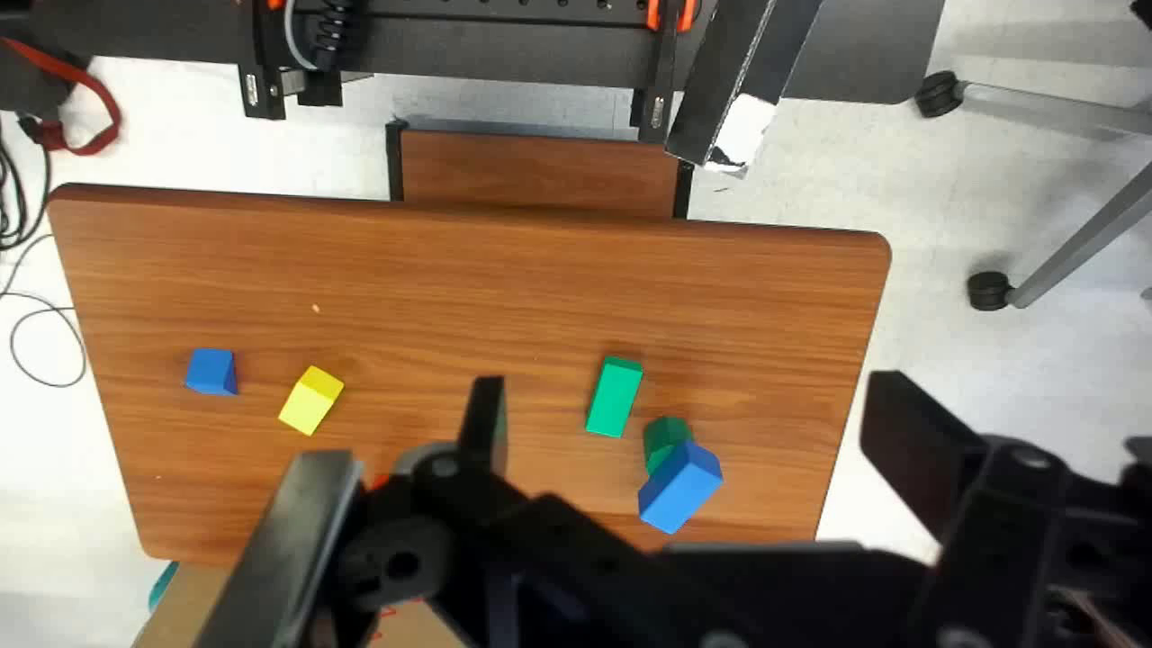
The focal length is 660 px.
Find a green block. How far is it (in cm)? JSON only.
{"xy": [622, 372], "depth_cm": 48.6}
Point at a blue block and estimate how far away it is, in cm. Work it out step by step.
Position in the image: (686, 480)
Edge pixels: (646, 522), (710, 452)
Span in the image = sqrt((710 - 646)^2 + (522 - 452)^2) = 95 px
Physical span ≈ 6.9 cm
Distance = focal length * physical span / span in the image = 660 * 6.9 / 95 = 47.9 cm
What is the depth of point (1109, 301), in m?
1.230
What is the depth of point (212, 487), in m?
0.564
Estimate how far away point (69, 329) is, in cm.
132.4
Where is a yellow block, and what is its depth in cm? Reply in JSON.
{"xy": [318, 388], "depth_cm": 49.7}
